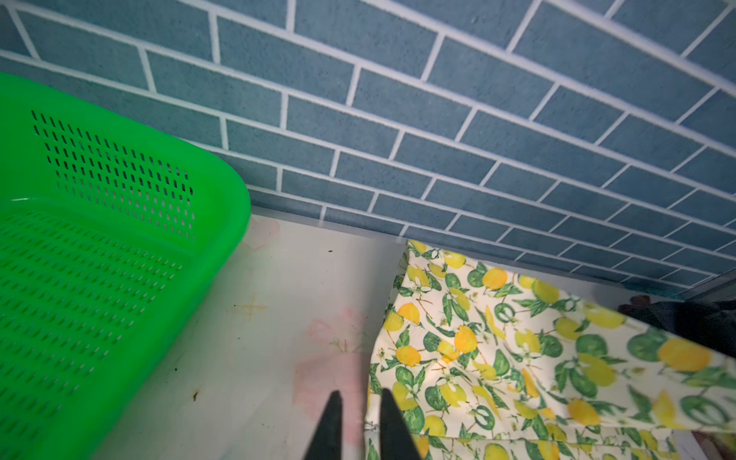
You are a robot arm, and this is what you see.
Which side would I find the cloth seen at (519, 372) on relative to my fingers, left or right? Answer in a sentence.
With the gripper as reference, the cloth seen at (519, 372) sits to the right.

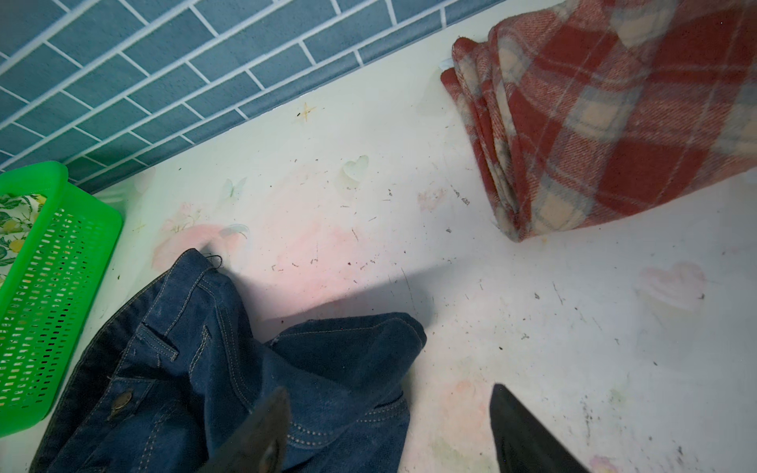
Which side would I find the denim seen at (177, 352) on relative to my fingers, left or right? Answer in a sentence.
With the gripper as reference, the denim seen at (177, 352) sits to the left.

